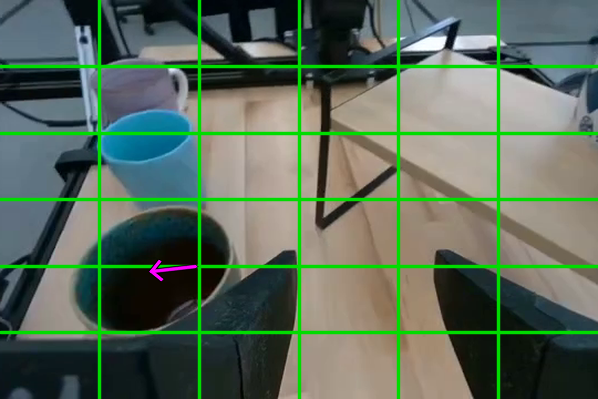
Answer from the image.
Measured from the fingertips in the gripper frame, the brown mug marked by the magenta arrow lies 6.2in to the left, 3.8in down and 5.9in forward.
